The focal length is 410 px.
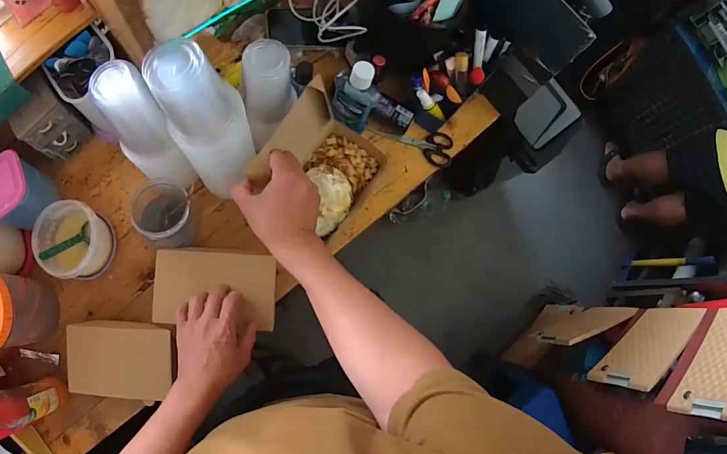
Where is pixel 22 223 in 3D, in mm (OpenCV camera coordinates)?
(-604, -22, 545)

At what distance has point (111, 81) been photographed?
13.36 inches

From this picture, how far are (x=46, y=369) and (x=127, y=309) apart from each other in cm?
20.1

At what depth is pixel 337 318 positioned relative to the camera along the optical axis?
17.07 inches

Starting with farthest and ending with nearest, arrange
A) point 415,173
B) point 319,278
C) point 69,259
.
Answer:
point 415,173
point 69,259
point 319,278

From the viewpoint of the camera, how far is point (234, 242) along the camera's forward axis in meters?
0.614

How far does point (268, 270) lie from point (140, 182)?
0.898ft

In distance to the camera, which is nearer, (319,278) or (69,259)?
(319,278)

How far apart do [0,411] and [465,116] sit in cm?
92.6

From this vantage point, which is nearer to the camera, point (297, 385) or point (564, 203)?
point (297, 385)

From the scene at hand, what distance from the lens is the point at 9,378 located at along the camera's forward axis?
49.0 cm

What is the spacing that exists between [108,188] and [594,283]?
191.0 centimetres

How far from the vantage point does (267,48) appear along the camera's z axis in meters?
0.444

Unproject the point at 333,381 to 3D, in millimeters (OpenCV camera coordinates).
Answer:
(-41, 235, 589)

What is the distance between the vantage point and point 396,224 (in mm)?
1438

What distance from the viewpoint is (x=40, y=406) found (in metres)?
0.421

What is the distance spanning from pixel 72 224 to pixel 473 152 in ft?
3.018

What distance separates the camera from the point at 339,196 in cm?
63.5

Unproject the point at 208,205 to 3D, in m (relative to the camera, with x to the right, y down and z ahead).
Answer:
(-0.251, -0.038, 0.635)

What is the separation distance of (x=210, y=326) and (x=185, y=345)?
0.044m

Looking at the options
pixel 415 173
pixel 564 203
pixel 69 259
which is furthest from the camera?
pixel 564 203

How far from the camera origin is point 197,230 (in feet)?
1.993
